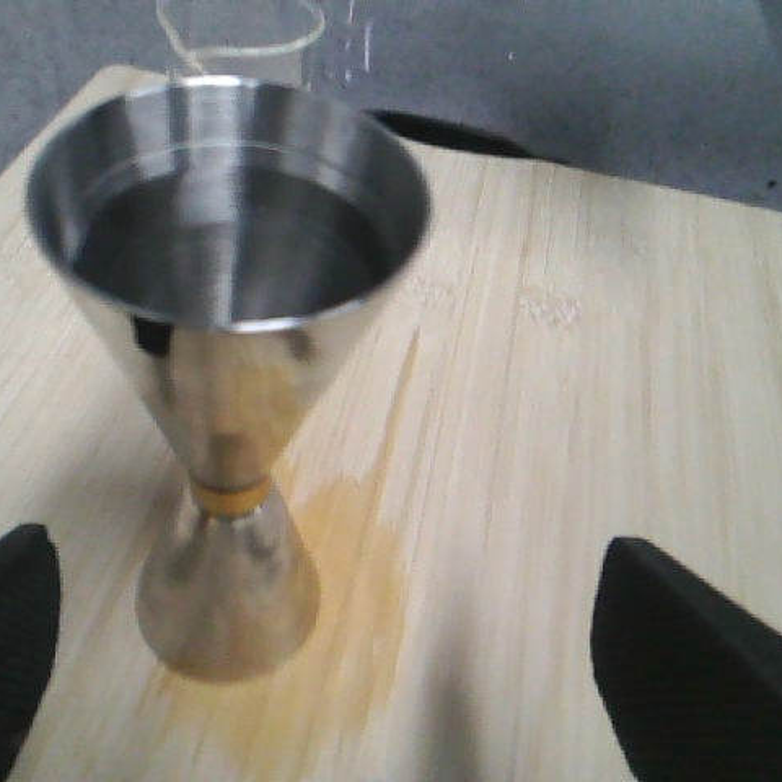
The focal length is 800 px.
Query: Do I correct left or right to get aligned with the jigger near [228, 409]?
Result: left
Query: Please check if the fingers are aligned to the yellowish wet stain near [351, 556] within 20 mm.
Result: no
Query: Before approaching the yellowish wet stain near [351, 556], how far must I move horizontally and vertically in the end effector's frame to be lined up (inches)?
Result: right by 0.2 in, down by 1.6 in
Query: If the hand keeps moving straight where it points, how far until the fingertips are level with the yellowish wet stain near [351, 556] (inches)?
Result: approx. 2.6 in
